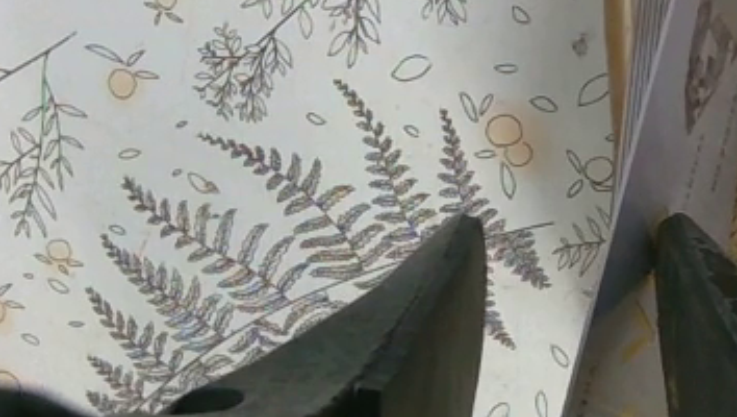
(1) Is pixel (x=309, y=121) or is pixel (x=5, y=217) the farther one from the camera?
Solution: Pixel (x=5, y=217).
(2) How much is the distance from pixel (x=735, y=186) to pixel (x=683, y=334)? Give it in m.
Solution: Approx. 0.090 m.
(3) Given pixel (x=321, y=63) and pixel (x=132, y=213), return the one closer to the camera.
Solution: Pixel (x=321, y=63).
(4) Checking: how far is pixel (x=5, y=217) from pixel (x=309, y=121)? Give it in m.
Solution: Approx. 0.104 m.
